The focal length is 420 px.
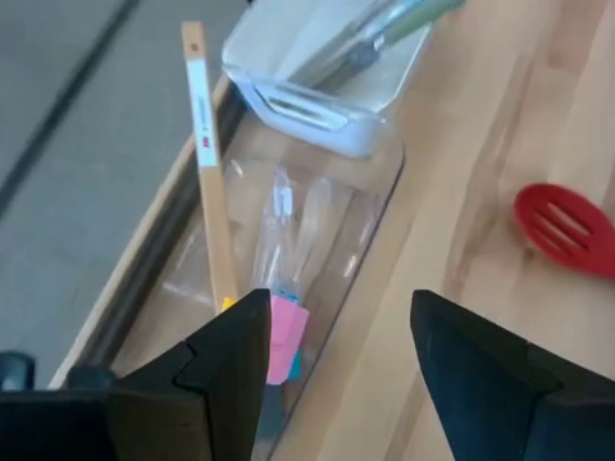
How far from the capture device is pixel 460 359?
8.0cm

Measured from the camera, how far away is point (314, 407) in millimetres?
314

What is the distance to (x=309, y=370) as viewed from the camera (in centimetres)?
32.3

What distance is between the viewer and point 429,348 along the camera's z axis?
0.093 metres

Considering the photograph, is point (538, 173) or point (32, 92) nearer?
point (538, 173)

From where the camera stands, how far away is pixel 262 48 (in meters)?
0.372

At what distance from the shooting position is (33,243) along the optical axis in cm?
139.2

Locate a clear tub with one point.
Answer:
(332, 237)

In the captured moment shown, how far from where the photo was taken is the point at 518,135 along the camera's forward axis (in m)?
0.359

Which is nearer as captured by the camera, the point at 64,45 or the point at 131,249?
the point at 131,249

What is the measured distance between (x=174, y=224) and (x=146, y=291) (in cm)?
6.2

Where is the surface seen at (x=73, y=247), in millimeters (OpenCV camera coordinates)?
(-779, 57, 1368)

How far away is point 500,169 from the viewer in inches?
13.84

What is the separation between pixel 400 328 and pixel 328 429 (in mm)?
93

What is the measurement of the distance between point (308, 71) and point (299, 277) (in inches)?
7.38

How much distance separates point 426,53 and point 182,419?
41.4 centimetres

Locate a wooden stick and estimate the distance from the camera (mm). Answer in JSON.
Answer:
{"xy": [206, 153], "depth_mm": 291}

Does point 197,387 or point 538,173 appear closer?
point 197,387

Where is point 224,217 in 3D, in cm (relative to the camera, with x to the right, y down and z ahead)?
(-5.8, -1.0, 29.4)
